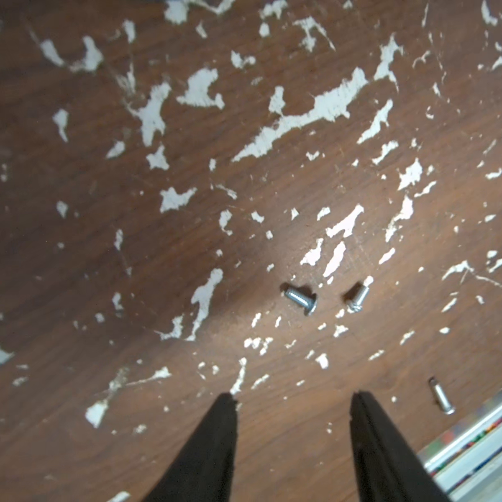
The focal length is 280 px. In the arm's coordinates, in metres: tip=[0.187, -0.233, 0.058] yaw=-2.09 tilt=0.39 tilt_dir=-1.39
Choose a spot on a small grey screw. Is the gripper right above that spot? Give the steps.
Small grey screw: at (307, 302)
Spot straight below the gripper: (261, 335)
Offset right in the image ≈ 0.022 m
Offset up in the image ≈ 0.016 m
Image right, in the arm's axes = (cos(yaw), sin(yaw)) = (cos(-2.09), sin(-2.09)) = (-0.496, -0.868)
Image up, in the arm's axes = (-sin(yaw), cos(yaw)) = (0.868, -0.496)
Move = offset right × image right + offset up × image up = 0.022 × (-0.496, -0.868) + 0.016 × (0.868, -0.496) = (0.003, -0.027) m
Target = tip + move = (0.187, -0.233) + (0.003, -0.027) = (0.190, -0.260) m
Distance to move = √(0.003² + (-0.027)²) = 0.027 m
Lined up (within 0.02 m)? 0.027 ≥ 0.02, so no
